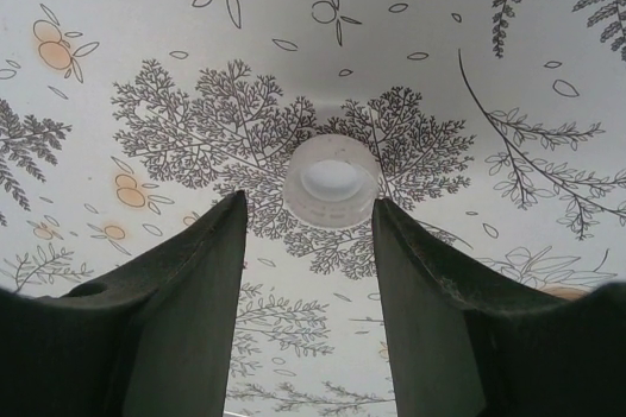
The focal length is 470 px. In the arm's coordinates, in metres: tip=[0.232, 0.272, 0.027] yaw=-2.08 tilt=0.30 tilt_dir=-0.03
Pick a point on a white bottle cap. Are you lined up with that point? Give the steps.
White bottle cap: pixel (333, 172)
Going straight down, the gripper lands at: (312, 187)
Offset right in the picture ≈ 0.007 m
Offset up in the picture ≈ 0.006 m
Picture right, in the arm's axes = (cos(yaw), sin(yaw)) = (cos(-2.08), sin(-2.08)) = (-0.487, -0.873)
Picture up, in the arm's axes = (-sin(yaw), cos(yaw)) = (0.873, -0.487)
Move = offset right × picture right + offset up × picture up = 0.007 × (-0.487, -0.873) + 0.006 × (0.873, -0.487) = (0.002, -0.009) m
New position = tip + move = (0.232, 0.272) + (0.002, -0.009) = (0.234, 0.263) m
Length of the move = √(0.002² + (-0.009)²) = 0.009 m
Lined up (within 0.02 m)? 0.009 < 0.02, so yes
